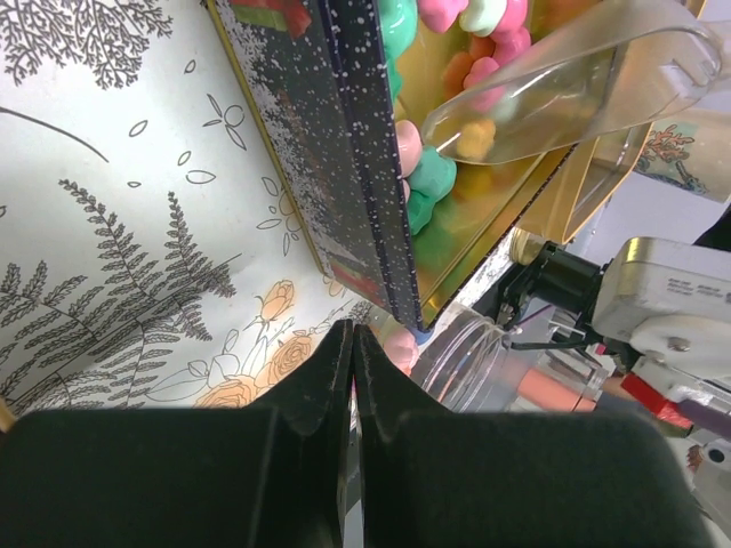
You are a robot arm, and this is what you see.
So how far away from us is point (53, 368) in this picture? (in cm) 12.4 centimetres.
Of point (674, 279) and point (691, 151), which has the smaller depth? Point (674, 279).
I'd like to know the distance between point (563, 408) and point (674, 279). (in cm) 80.8 centimetres.
